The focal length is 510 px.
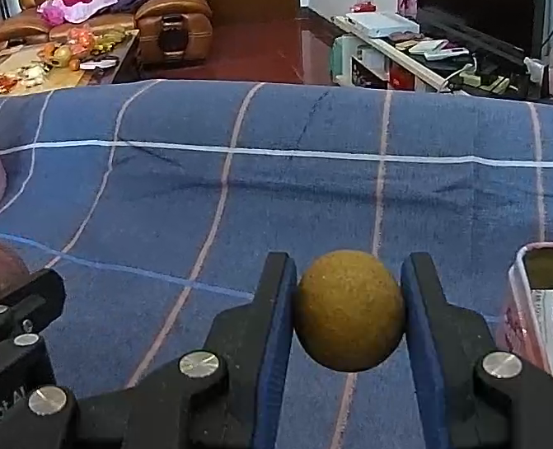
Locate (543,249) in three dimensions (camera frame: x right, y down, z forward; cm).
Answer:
(11.2, 1.4, 19.5)

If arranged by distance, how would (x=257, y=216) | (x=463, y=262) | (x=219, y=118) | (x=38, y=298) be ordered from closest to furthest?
(x=38, y=298), (x=463, y=262), (x=257, y=216), (x=219, y=118)

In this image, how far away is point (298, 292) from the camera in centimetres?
11.3

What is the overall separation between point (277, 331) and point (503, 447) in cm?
4.6

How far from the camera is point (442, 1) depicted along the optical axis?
1.712m

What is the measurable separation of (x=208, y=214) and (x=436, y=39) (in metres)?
1.720

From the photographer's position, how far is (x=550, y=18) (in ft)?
4.412

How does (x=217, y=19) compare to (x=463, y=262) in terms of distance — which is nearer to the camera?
(x=463, y=262)

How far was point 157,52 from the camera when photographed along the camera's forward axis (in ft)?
9.946

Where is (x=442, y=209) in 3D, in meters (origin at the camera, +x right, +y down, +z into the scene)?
(0.088, -0.007, 0.258)

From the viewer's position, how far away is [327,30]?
3574 millimetres

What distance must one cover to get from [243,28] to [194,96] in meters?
3.965

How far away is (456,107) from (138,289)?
0.208m

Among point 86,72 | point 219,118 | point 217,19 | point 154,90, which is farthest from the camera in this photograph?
point 217,19

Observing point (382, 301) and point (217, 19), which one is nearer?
point (382, 301)

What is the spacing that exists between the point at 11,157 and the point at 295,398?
0.311 meters

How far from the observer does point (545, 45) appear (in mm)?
1392

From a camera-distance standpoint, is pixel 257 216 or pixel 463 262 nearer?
pixel 463 262

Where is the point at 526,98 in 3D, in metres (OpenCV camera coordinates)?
(0.661, -0.321, 1.198)

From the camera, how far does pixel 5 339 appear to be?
4.60 inches

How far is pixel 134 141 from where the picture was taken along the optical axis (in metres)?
0.328

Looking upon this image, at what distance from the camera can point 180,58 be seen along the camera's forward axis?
3.109 metres

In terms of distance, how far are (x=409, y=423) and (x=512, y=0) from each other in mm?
1522
